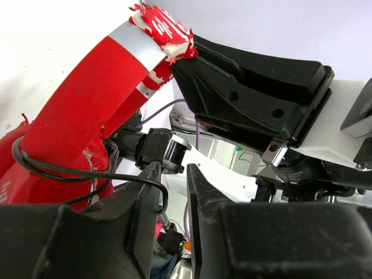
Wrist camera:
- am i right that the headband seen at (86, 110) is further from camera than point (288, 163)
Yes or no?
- No.
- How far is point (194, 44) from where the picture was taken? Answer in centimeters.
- Depth: 16.9cm.
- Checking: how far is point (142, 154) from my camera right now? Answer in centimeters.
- Looks like 41.6cm.
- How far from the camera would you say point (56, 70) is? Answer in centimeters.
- Roughly 30.0cm from the viewpoint.
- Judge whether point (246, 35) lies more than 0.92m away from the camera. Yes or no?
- No.
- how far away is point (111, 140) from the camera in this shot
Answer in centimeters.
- Estimated at 45.4cm.
